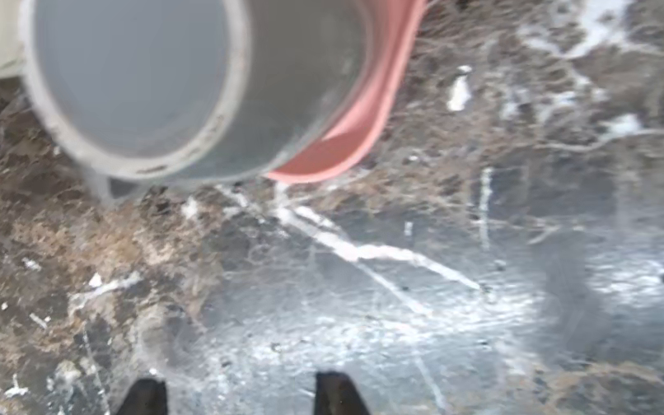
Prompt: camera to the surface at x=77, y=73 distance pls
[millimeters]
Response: 104 mm

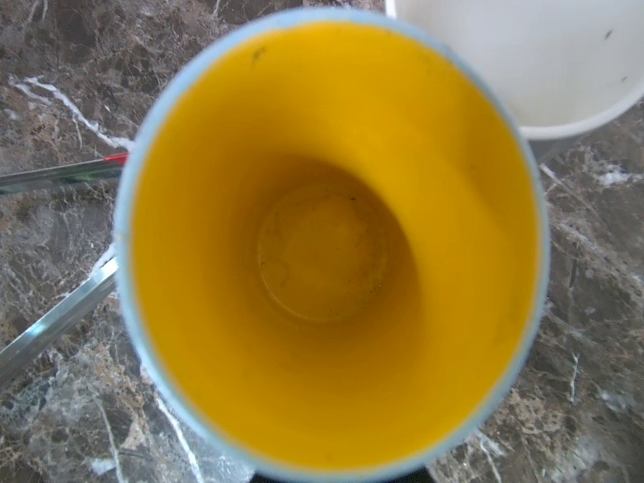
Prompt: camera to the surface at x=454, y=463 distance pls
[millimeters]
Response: 148 mm

